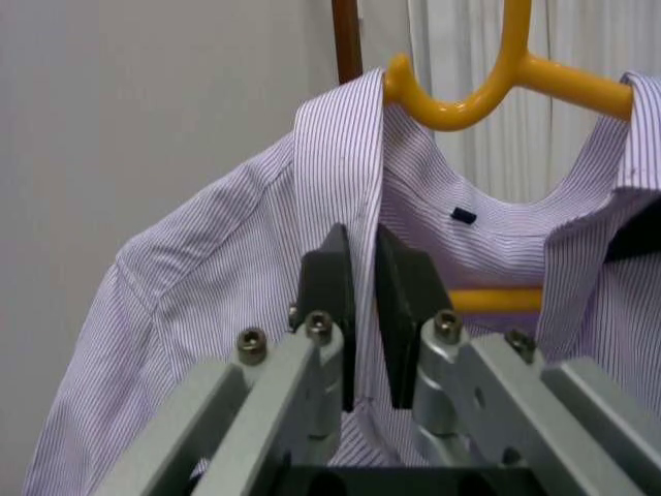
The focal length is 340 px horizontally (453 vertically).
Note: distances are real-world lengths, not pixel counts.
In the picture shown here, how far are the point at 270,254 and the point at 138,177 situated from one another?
0.40 meters

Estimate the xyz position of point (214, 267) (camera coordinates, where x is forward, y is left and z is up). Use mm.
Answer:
(181, 61, -7)

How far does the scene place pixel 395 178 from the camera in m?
0.16

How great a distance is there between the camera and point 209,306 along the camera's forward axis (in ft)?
0.60

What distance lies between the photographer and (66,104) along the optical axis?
0.43 m

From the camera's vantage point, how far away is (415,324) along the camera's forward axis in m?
0.09

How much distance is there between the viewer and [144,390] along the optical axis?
18.5 cm

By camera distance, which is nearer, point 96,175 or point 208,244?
point 208,244

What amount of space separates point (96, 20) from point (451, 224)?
0.51m

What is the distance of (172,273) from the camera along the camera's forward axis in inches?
7.18

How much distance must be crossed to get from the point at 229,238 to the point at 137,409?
88 millimetres

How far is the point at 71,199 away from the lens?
0.44 meters

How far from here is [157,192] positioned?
503 millimetres

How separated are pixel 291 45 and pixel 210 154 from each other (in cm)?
23.1

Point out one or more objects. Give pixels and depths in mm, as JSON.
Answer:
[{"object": "shirt", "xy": [208, 269], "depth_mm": 182}]

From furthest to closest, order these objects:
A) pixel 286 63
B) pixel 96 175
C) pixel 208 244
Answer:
pixel 286 63
pixel 96 175
pixel 208 244

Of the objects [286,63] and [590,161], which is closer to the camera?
[590,161]

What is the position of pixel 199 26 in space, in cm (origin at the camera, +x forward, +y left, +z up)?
(53.0, 20.2, 26.6)
